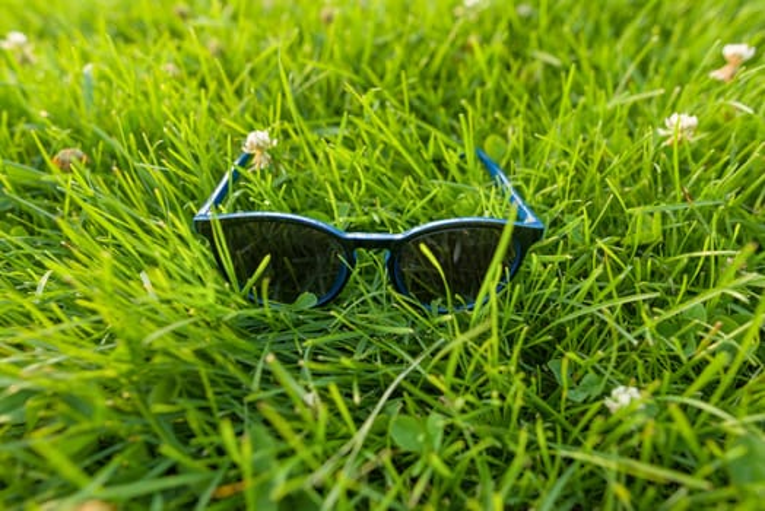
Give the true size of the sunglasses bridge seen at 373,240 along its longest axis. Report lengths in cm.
2.2 centimetres
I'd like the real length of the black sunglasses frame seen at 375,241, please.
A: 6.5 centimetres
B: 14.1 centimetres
B
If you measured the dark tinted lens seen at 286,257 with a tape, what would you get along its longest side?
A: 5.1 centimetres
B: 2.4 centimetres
A
